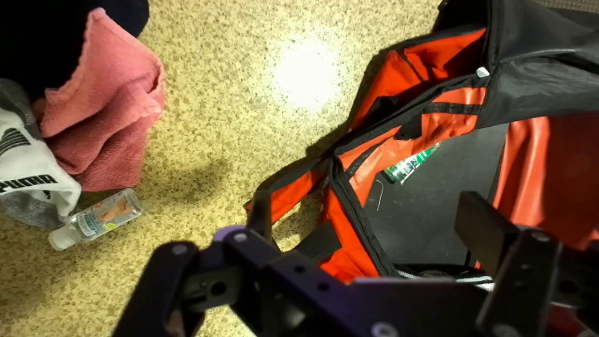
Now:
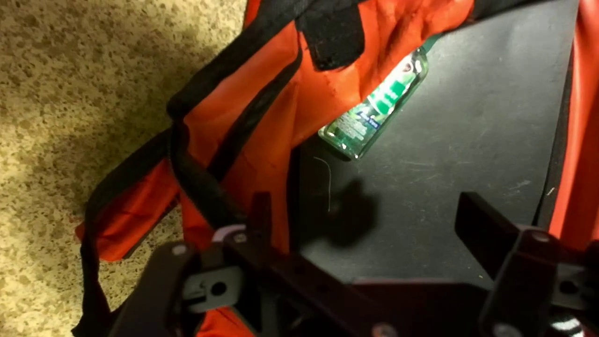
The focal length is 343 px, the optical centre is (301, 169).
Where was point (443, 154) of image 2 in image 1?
[439, 185]
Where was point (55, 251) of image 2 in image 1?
[225, 218]
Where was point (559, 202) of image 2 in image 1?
hidden
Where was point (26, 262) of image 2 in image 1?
[207, 223]
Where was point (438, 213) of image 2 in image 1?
[431, 217]
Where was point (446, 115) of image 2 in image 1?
[443, 165]
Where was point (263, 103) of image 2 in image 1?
[369, 152]
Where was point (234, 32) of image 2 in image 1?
[347, 109]
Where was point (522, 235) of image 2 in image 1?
on the gripper
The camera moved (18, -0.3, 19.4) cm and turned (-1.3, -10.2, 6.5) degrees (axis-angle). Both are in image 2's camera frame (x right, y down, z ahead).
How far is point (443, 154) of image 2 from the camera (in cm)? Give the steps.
In image 1: (439, 185)
Lens distortion: small
Corrected for the turn = (439, 185) rotated by (1.3, 10.2, -6.5) degrees = (517, 157)
Shift in x = 517 − 443 = 74 px
Pixels from centre = 517 − 301 = 216 px
Depth = (focal length × move right − pixels from centre × move ahead) / shift = (343 × 18 − 216 × 19.4) / 74 = (6174 − 4190.4) / 74 = 1983.6 / 74 = 26.8 cm
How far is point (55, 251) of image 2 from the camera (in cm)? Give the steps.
In image 1: (225, 218)
Lens distortion: small
Corrected for the turn = (225, 218) rotated by (1.3, 10.2, -6.5) degrees = (293, 214)
Shift in x = 293 − 55 = 238 px
Pixels from centre = 293 − 301 = -8 px
Depth = (focal length × move right − pixels from centre × move ahead) / shift = (343 × 18 − (-8) × 19.4) / 238 = (6174 − (-155.2)) / 238 = 6329.2 / 238 = 26.6 cm
